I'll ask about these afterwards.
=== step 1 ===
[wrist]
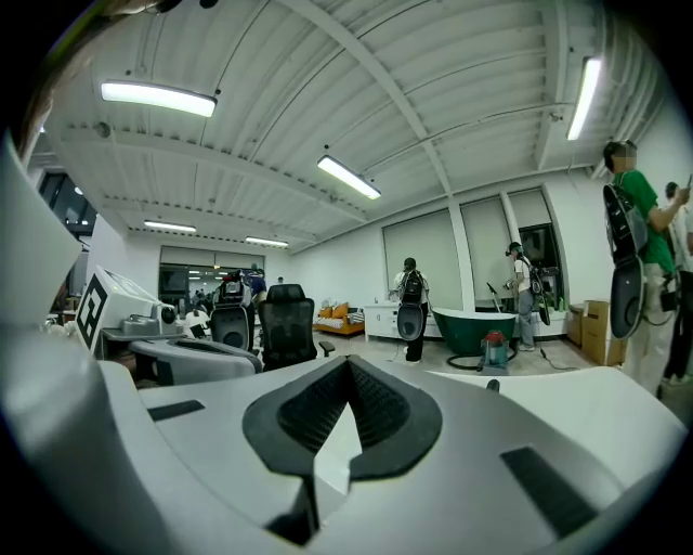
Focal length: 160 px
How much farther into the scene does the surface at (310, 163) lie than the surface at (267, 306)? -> roughly 0.71m
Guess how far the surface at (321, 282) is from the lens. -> roughly 5.20m
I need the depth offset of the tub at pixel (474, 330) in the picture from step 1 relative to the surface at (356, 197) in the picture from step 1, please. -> roughly -1.26m
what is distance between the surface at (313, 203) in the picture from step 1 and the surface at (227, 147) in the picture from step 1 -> roughly 1.94m
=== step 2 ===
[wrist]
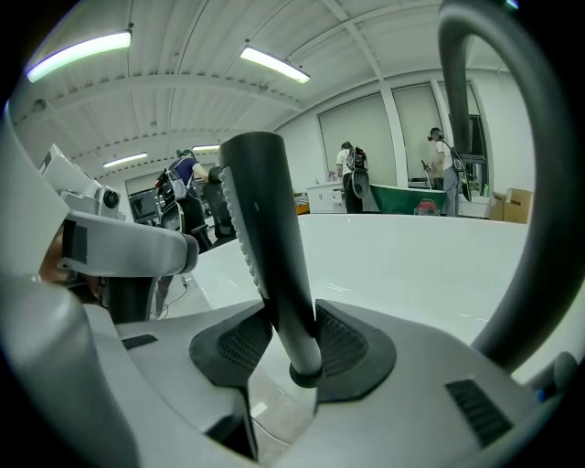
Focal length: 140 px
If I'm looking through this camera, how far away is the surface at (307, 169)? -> roughly 3.59m
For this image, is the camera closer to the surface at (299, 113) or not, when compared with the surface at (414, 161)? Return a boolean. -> false
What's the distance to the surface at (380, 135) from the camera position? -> roughly 2.24m
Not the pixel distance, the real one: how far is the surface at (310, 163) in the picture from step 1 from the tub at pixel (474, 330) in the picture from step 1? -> roughly 3.42m
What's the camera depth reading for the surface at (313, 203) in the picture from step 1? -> roughly 3.28m
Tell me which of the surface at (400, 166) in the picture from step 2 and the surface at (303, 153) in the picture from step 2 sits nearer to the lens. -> the surface at (400, 166) in the picture from step 2
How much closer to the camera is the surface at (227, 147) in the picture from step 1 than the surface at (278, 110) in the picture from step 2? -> 1.38m
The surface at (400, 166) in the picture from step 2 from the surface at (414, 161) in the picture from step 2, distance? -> roughly 0.35m
